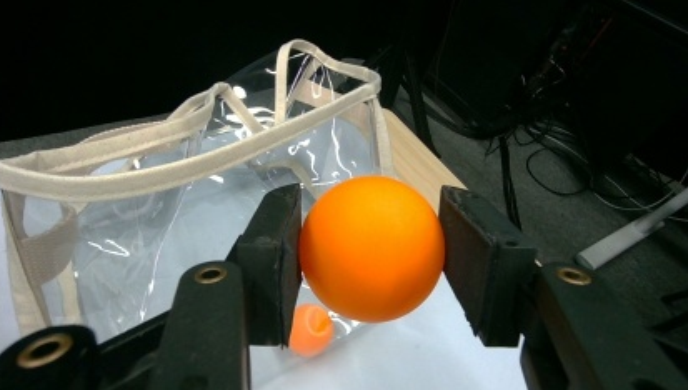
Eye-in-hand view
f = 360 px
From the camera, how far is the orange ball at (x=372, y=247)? 84 mm
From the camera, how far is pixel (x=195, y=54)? 1189 mm
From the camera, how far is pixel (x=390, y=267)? 84 mm
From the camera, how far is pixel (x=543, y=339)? 65 mm
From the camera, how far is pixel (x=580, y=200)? 1487 mm
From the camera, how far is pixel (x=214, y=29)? 1170 mm
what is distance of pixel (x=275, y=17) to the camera 1267 mm
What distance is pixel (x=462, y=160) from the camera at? 1532 mm
